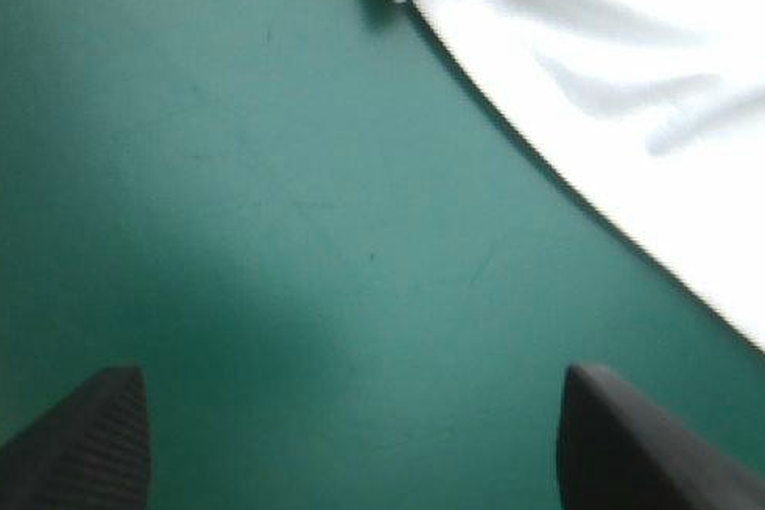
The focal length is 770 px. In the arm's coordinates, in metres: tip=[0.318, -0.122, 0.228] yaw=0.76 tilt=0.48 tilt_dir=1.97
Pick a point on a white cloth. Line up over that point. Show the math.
White cloth: at (737, 60)
Where the gripper would land: (282, 345)
Offset right in the picture ≈ 0.169 m
Offset up in the picture ≈ 0.098 m
Picture right, in the arm's axes = (cos(yaw), sin(yaw)) = (cos(0.76), sin(0.76)) = (0.725, 0.689)
Picture up, in the arm's axes = (-sin(yaw), cos(yaw)) = (-0.689, 0.725)
Move = offset right * picture right + offset up * picture up = 0.169 * (0.725, 0.689) + 0.098 * (-0.689, 0.725) = (0.055, 0.187) m
Target = tip + move = (0.318, -0.122) + (0.055, 0.187) = (0.373, 0.065) m
Distance to move = sqrt(0.055^2 + 0.187^2) = 0.195 m
Lined up already (within 0.02 m)? 0.195 >= 0.02, so no
